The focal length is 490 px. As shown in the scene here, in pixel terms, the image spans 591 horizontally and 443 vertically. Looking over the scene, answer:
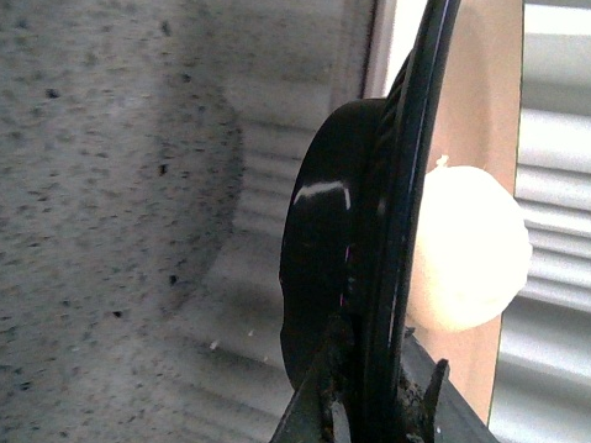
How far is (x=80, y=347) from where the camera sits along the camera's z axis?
0.120 metres

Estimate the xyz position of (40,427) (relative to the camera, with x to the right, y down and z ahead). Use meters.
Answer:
(-0.058, 0.047, 0.113)

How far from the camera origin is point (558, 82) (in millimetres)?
527

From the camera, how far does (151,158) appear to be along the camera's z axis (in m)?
0.131

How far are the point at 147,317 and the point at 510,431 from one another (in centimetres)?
57.5

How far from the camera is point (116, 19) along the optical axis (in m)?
0.110

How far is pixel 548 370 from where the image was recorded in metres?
0.552

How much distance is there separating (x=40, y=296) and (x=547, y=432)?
0.621 metres

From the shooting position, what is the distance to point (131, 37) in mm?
116

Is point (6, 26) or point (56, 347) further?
point (56, 347)

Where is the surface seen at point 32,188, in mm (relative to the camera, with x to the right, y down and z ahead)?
(-52, -7, 99)

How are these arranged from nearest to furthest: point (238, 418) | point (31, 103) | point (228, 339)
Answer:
point (31, 103) < point (228, 339) < point (238, 418)

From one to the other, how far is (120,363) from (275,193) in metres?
0.098

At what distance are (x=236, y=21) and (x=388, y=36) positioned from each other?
0.479 ft

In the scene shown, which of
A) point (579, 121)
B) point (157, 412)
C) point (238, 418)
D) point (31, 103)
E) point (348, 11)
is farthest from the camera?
point (579, 121)

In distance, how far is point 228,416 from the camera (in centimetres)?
20.8

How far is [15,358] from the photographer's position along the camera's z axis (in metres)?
0.103

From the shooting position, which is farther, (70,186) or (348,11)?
(348,11)

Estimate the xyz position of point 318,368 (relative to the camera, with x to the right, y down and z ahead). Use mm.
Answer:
(4, 24, 79)

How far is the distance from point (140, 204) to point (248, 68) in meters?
0.066

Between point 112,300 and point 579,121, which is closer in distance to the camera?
point 112,300

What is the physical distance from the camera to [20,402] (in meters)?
0.106
